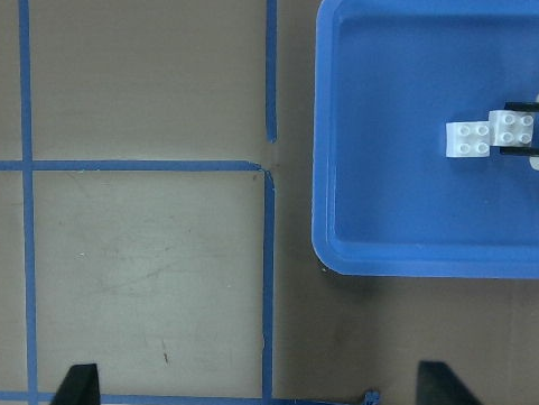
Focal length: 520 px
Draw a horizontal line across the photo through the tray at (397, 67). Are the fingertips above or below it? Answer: Below
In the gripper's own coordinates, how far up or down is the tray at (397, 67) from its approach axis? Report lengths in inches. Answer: Up: 5.0 in
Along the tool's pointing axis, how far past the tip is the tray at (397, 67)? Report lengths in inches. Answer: 13.8 in
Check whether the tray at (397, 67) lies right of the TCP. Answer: Yes
